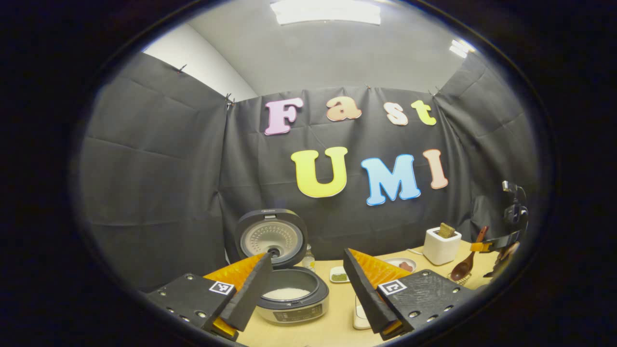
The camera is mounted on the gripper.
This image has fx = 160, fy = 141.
Query: If I'm looking through this camera, how far away is point (320,212)?
a. 45 cm
b. 89 cm
Result: b
Query: I'm wondering how far point (348,281) is from point (372,99).
a. 281 cm
b. 66 cm
c. 136 cm
d. 580 cm
Result: c
Query: Which is the closer of the two, point (372,99) or point (422,249)?
a. point (422,249)
b. point (372,99)
Result: a
Query: depth of point (407,83)
a. 282 cm
b. 138 cm
c. 197 cm
d. 404 cm
Result: c
Query: Estimate depth: point (354,69).
a. 83 cm
b. 128 cm
c. 197 cm
d. 54 cm
Result: c
